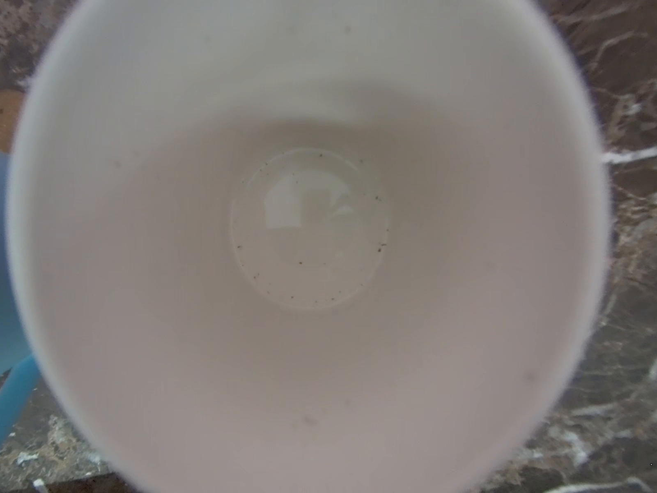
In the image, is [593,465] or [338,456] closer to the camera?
[338,456]

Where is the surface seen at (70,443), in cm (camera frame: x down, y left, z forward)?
(10.6, 14.8, 14.5)

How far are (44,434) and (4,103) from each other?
0.548 ft

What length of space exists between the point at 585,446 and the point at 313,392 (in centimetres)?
16.8

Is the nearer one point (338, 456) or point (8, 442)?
point (338, 456)

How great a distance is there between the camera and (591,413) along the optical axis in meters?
0.153

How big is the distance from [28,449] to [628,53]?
357 mm

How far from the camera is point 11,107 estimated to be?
11.6cm

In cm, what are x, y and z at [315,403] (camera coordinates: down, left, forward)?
(3.8, 0.4, 7.0)

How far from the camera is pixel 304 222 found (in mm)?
121

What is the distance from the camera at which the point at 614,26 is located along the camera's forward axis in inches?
5.09

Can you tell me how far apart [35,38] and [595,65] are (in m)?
0.255

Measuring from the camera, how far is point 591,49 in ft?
0.427

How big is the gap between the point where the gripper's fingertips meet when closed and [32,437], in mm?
177

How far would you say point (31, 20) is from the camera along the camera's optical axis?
11.7cm

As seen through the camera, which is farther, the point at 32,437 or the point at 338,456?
the point at 32,437

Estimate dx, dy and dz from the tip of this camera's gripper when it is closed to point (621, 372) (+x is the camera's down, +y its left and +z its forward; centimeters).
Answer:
(0.8, -15.3, 5.6)

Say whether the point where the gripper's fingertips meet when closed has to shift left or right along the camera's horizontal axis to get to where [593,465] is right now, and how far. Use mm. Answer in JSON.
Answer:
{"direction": "right", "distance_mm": 147}

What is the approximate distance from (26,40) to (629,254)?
300mm

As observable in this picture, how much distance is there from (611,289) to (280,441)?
0.169 meters

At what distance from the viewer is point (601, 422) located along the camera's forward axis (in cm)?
15.4

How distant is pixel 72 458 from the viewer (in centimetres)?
14.6

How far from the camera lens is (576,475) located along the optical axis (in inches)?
6.18

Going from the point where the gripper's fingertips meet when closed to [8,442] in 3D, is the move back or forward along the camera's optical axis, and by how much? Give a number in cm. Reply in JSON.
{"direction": "forward", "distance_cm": 5.0}

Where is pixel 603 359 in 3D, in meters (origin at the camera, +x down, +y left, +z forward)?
(0.052, -0.134, 0.149)
